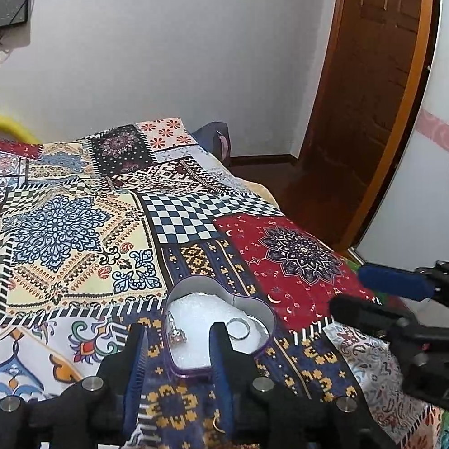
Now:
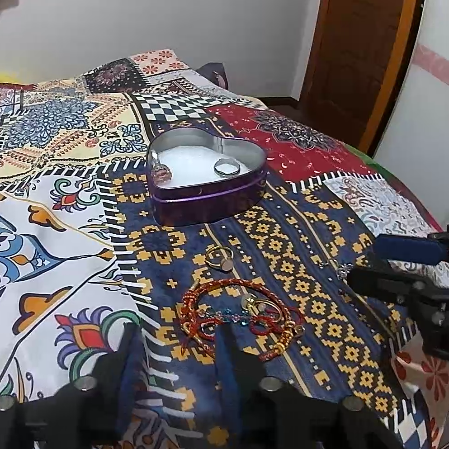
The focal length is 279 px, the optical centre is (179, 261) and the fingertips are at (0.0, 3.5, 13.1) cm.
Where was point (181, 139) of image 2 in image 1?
[194, 289]
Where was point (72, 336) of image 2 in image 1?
out of view
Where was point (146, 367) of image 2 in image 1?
out of view
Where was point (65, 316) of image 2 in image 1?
out of view
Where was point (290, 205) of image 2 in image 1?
[290, 363]
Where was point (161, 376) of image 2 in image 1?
out of view
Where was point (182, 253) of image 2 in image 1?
[194, 416]
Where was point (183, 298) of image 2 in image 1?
out of view
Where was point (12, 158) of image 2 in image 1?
[23, 277]
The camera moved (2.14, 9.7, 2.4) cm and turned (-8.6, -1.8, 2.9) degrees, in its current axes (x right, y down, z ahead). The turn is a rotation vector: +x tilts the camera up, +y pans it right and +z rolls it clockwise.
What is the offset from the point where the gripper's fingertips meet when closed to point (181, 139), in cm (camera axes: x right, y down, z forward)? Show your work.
Same point in image 1: (194, 289)
Lens distortion: too large to triangulate
Estimated depth ≈ 23.9 cm
Right of the camera ≈ 0.1 cm
Down from the camera ≈ -11.1 cm
From the fingertips = (right, down, depth) − fingertips = (0.1, -11.1, 23.9) − (0.0, 3.5, 13.1) = (0.1, -14.6, 10.8) cm
Would the fingertips close on that exact spot? no
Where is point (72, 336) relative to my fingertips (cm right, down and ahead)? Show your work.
Same point in image 1: out of view, so can't triangulate
Estimated depth ≈ 11.9 cm
Right of the camera ≈ -5.0 cm
Down from the camera ≈ 3.5 cm
From the fingertips = (right, down, depth) − fingertips = (-5.0, 3.5, 11.9) − (0.0, 3.5, 13.1) = (-5.0, 0.0, -1.2) cm
Would the fingertips close on that exact spot? maybe
